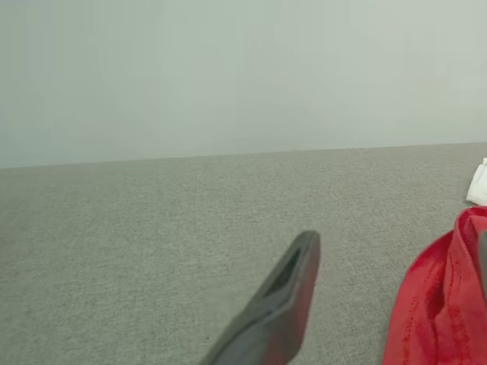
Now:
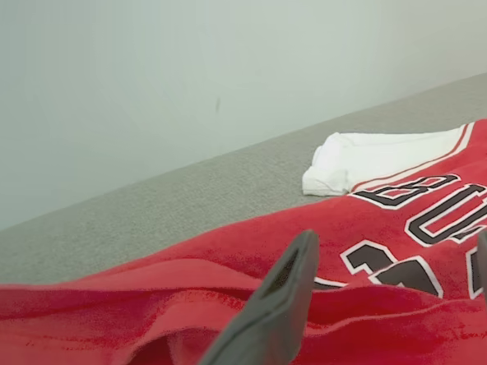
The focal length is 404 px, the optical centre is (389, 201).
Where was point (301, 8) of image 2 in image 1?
[467, 38]
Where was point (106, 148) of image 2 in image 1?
[278, 114]
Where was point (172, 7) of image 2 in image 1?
[366, 14]
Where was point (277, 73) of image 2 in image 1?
[429, 89]
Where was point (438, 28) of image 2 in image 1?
out of view
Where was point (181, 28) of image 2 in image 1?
[367, 32]
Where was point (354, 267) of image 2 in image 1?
out of view
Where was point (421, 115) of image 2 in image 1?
out of view
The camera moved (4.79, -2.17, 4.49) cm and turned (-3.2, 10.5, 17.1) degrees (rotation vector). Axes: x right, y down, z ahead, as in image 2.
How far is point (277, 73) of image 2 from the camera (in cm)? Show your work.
In image 1: (429, 89)
Lens distortion: small
Without the rotation = (429, 89) rotated by (3.2, -10.5, -17.1) degrees = (317, 68)
Disparity in x = 317 − 277 = 40 px
Pixels from centre = 317 − 389 = -72 px
Depth = (focal length × move right − pixels from centre × move ahead) ÷ disparity = (404 × 4.79 − (-72) × 4.49) ÷ 40 = (1935.16 − (-323.28)) ÷ 40 = 2258.44 ÷ 40 = 56.5 cm
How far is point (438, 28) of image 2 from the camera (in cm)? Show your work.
In image 1: out of view, so can't triangulate
Estimated depth ≈ 72.6 cm
